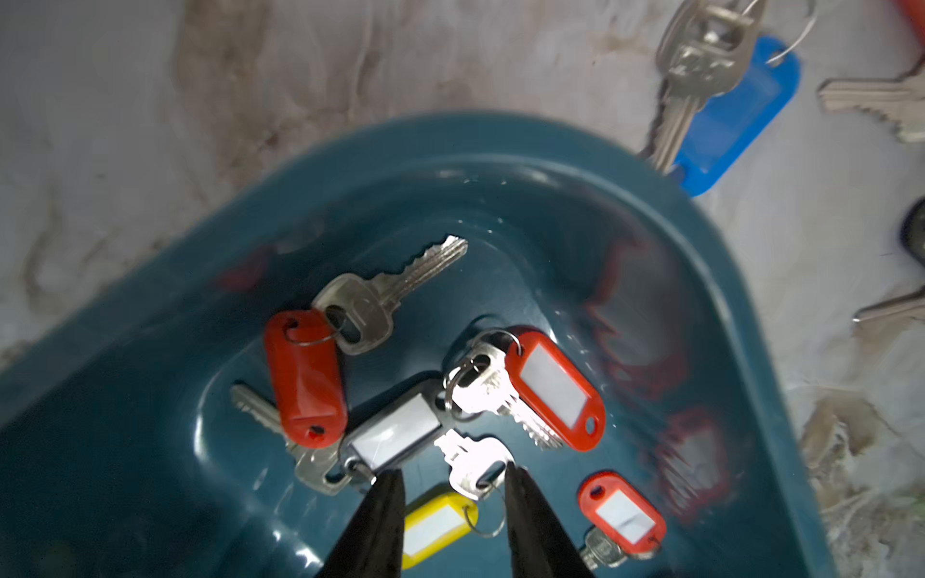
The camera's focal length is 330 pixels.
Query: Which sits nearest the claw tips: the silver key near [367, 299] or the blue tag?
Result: the silver key
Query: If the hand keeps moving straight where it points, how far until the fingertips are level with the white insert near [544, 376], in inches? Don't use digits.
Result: one inch
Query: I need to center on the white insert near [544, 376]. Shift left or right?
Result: right
